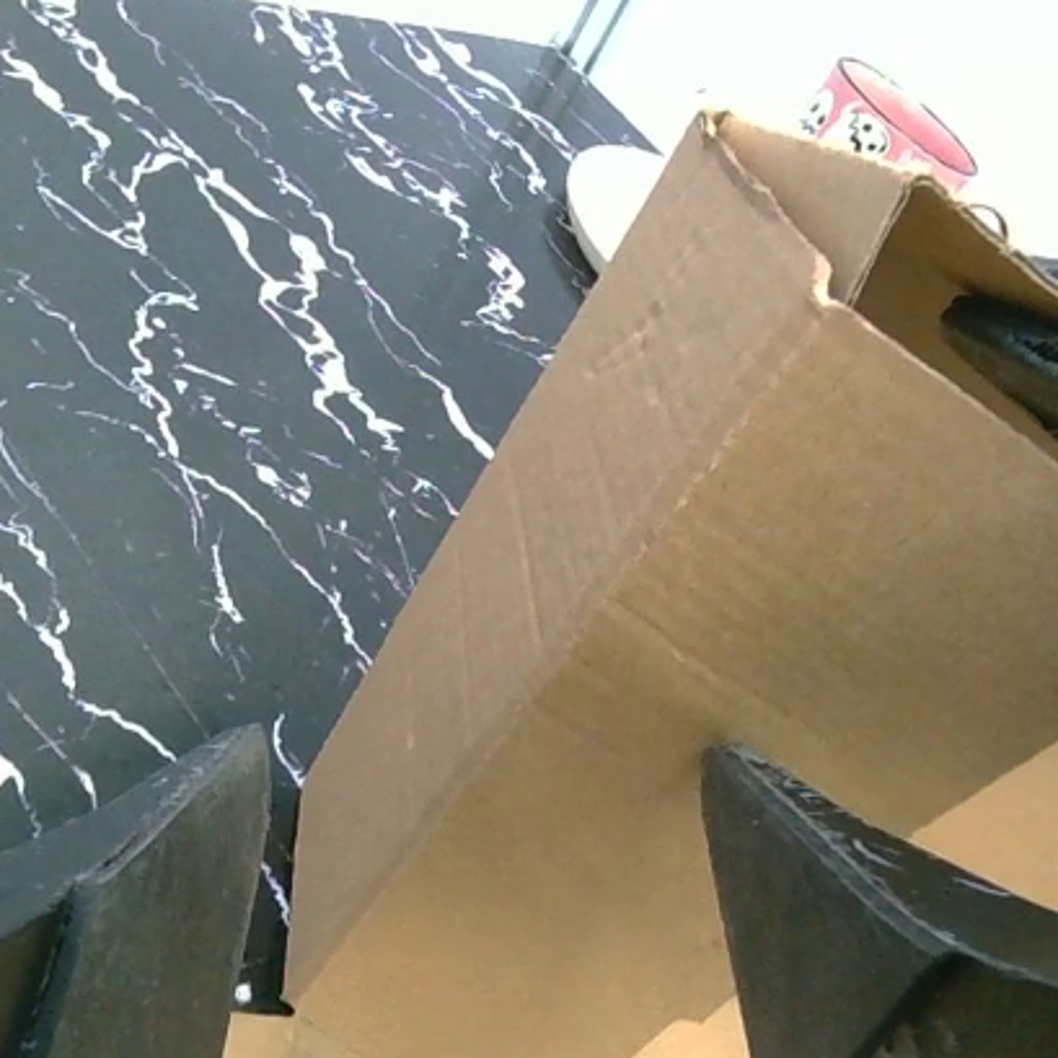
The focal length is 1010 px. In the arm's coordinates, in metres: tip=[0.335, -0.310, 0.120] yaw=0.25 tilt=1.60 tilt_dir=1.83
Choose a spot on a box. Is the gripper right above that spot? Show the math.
Box: pixel (761, 523)
Where the gripper would land: (406, 855)
Offset right in the image ≈ 0.013 m
Offset up in the image ≈ 0.009 m
Image right, in the arm's axes = (cos(yaw), sin(yaw)) = (cos(0.25), sin(0.25)) = (0.969, 0.247)
Image up, in the arm's axes = (-sin(yaw), cos(yaw)) = (-0.247, 0.969)
Move = offset right × image right + offset up × image up = 0.013 × (0.969, 0.247) + 0.009 × (-0.247, 0.969) = (0.010, 0.012) m
Target = tip + move = (0.335, -0.310) + (0.010, 0.012) = (0.345, -0.298) m
Length of the move = √(0.010² + 0.012²) = 0.016 m
Lined up (within 0.02 m)? 0.016 < 0.02, so yes
